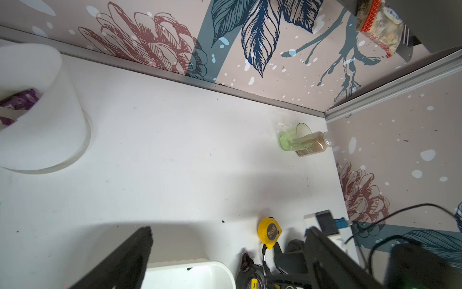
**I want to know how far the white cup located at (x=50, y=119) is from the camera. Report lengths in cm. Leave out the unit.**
16.6

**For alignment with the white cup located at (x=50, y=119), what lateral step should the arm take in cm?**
18.3 left

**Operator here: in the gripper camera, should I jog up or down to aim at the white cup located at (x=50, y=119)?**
up

